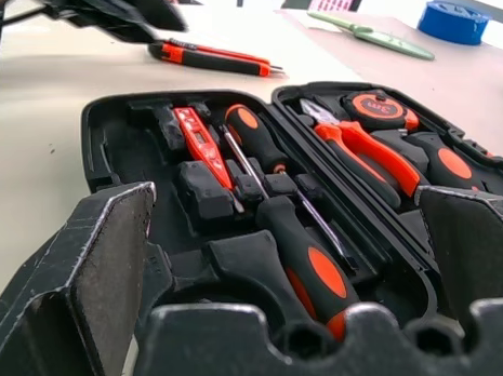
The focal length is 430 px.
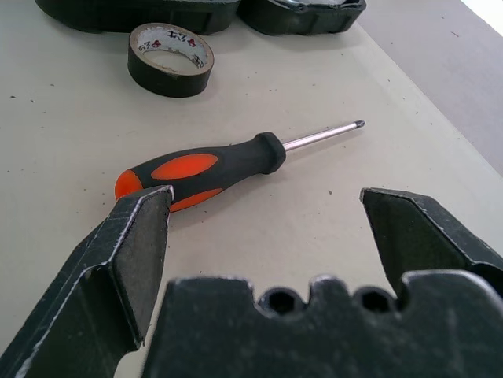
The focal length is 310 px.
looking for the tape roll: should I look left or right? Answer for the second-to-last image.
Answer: right
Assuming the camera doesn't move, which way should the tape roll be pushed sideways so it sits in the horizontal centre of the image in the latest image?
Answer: right
